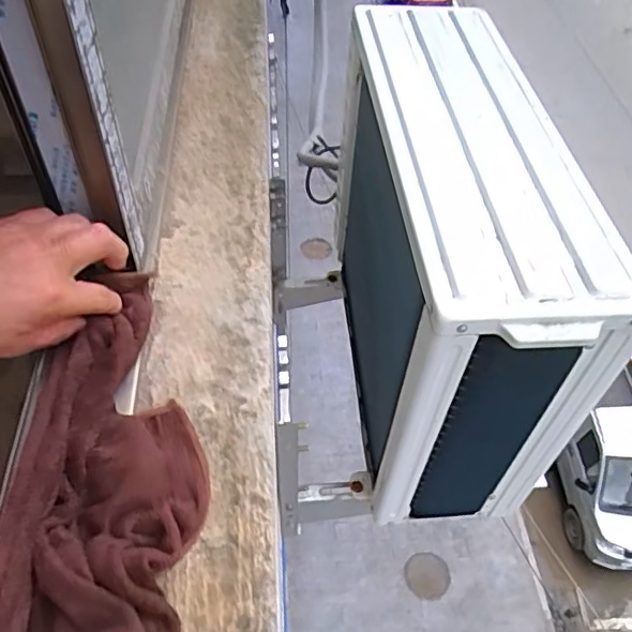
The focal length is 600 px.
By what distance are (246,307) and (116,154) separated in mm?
154

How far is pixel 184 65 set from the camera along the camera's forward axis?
2.390ft

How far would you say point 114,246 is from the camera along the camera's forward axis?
424 millimetres

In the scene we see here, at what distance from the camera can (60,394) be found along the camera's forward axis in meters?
0.390

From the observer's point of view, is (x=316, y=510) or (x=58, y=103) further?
(x=316, y=510)

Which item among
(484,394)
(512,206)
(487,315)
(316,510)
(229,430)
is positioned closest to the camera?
(229,430)

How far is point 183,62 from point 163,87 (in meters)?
0.104

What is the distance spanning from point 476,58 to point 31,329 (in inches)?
31.35

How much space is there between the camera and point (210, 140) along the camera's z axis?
643 mm

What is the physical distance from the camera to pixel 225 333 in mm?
482

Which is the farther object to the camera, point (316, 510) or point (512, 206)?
point (316, 510)

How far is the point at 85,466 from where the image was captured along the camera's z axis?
1.219ft

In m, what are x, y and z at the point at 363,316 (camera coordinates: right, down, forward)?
(0.090, 0.001, 1.120)

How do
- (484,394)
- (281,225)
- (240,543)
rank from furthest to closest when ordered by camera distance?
(281,225) → (484,394) → (240,543)

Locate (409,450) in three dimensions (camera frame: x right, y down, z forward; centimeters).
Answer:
(13.0, 18.6, 82.3)

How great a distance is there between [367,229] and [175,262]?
0.679 metres

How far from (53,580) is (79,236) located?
8.49 inches

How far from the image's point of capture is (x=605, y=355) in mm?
656

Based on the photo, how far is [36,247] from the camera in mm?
394

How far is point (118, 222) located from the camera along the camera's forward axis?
0.448 meters

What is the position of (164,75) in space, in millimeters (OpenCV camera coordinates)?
(-164, -260, 655)

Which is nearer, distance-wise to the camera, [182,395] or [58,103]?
[58,103]

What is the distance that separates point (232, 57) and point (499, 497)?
2.443ft
